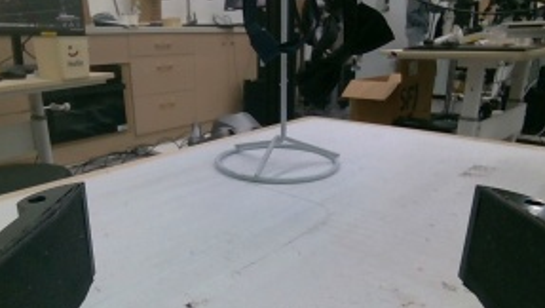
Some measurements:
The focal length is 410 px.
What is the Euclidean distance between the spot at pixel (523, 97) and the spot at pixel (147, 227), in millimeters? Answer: 2957
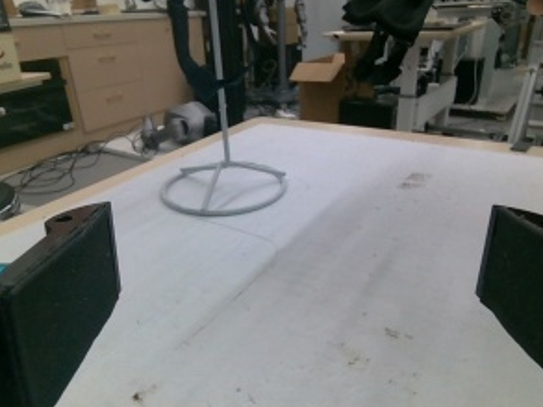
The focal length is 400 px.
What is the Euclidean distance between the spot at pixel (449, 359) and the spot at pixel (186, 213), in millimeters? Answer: 258
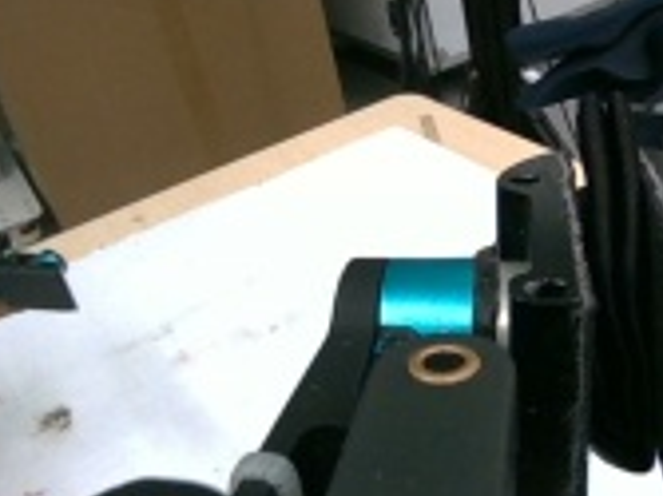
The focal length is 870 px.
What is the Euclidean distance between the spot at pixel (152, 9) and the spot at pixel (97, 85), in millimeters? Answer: 206
